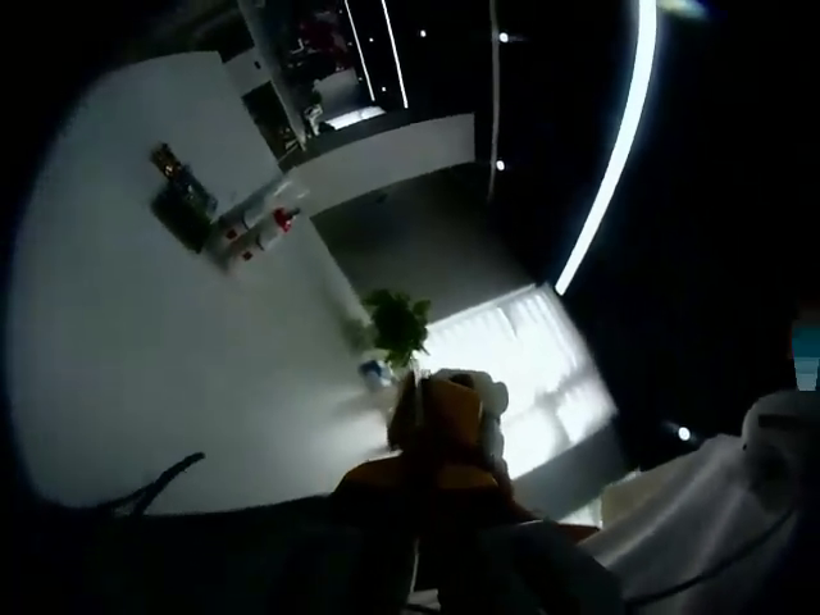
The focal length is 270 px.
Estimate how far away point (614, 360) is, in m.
2.531
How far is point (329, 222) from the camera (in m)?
3.320
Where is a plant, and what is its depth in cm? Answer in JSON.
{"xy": [400, 319], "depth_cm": 123.4}
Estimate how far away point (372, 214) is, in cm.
331.2
